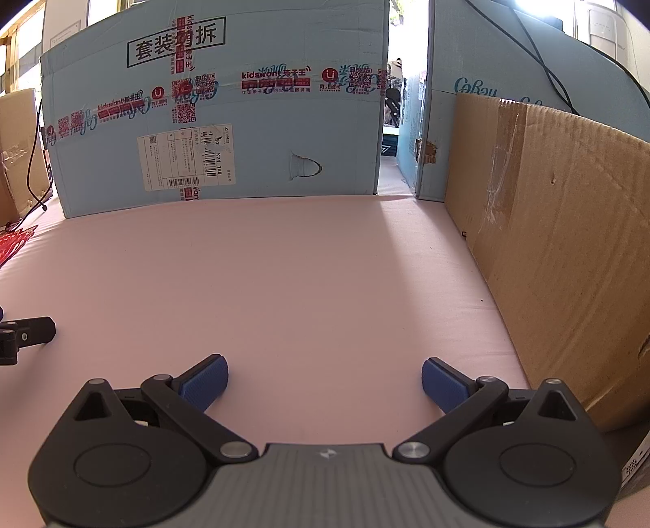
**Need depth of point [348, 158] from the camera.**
roughly 322 mm

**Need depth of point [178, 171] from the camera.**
roughly 320 mm

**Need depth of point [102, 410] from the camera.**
roughly 69 mm

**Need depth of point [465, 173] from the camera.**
roughly 264 mm

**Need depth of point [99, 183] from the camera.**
roughly 313 mm

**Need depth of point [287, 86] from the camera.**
roughly 270 mm

